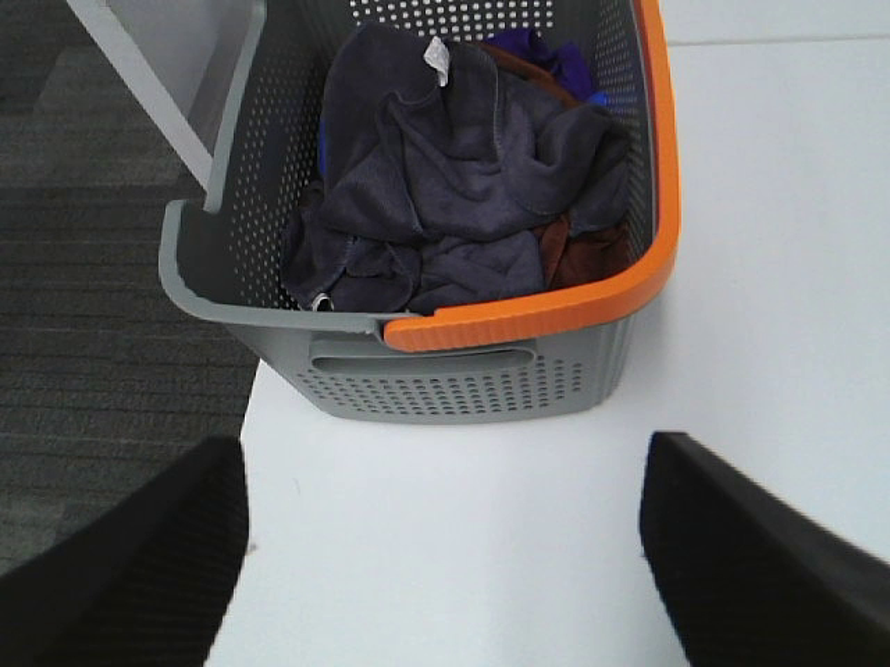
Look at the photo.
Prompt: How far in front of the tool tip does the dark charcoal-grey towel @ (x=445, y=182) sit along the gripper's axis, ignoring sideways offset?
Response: 406 mm.

